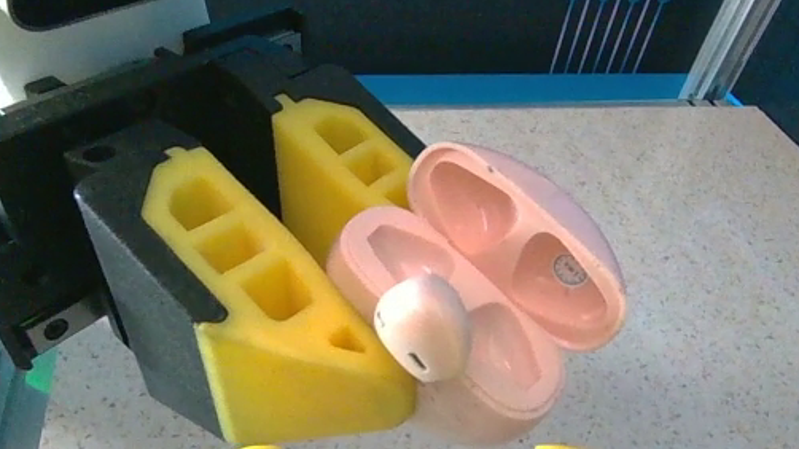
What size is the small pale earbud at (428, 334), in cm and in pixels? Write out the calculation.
Physical size ≈ 1.8 cm
Edge pixels: (401, 281), (450, 378)
Size in the image = √((450 - 401)² + (378 - 281)²) = 109 px
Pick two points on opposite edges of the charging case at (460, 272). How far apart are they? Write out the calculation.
Physical size ≈ 4.3 cm
Edge pixels: (399, 207), (562, 382)
Size in the image = √((562 - 399)² + (382 - 207)²) = 239 px
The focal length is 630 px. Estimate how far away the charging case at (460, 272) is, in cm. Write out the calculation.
Distance = focal length · physical size / size in the image = 630 · 4.3 / 239 = 11.3 cm
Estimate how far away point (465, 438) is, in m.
0.109
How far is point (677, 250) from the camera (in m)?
0.524
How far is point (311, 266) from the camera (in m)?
0.114
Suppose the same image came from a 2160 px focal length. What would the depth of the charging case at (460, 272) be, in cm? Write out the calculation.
Distance = focal length · physical size / size in the image = 2160 · 4.3 / 239 = 38.9 cm
